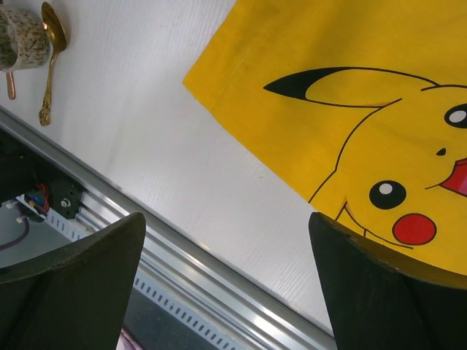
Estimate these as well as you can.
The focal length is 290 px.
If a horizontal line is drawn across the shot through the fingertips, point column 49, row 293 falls below it.
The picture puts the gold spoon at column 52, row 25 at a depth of 312 mm.
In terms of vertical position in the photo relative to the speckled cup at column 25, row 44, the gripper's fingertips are further down.
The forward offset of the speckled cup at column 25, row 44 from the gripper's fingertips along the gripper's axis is 234 mm.
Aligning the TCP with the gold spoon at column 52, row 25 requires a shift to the left.
